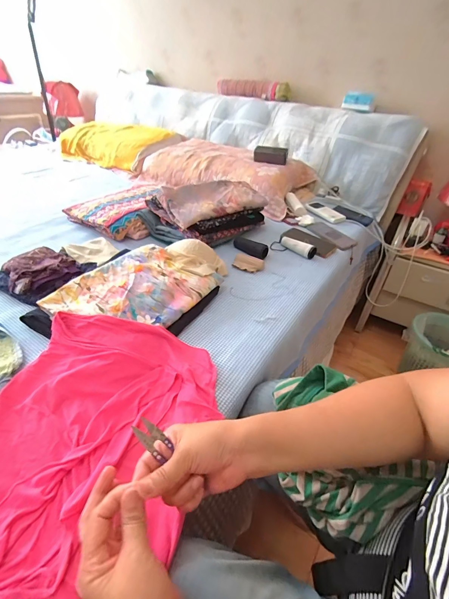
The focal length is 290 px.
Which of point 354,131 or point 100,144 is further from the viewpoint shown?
point 100,144

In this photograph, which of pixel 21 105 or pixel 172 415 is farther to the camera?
pixel 21 105

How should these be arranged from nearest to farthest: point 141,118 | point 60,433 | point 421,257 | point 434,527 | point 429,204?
point 434,527, point 60,433, point 421,257, point 429,204, point 141,118

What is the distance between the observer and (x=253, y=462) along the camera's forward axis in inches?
11.79

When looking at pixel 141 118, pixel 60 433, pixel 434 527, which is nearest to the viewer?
pixel 434 527

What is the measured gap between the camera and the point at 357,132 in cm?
114.6

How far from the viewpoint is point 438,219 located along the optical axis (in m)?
1.314

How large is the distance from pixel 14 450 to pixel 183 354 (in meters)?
0.263

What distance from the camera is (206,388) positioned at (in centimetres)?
46.6

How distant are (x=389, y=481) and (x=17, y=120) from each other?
289.0cm

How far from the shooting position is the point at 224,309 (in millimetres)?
640

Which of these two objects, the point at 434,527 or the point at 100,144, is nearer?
the point at 434,527

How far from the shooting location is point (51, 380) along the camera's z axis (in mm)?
435

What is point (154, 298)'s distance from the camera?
23.04 inches

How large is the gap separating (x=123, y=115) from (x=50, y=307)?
169.0cm

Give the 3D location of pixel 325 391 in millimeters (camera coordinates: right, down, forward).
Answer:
(157, 142, 454)

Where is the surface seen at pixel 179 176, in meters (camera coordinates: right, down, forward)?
(-0.180, -0.493, 1.171)

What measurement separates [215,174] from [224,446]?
3.404ft

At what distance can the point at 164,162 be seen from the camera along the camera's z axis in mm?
1198

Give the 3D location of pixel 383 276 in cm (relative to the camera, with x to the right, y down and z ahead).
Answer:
(62.8, -9.2, 115.9)

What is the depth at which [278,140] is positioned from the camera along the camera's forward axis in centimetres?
126.7

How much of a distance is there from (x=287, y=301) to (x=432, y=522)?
492 mm

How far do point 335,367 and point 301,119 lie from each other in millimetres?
1045
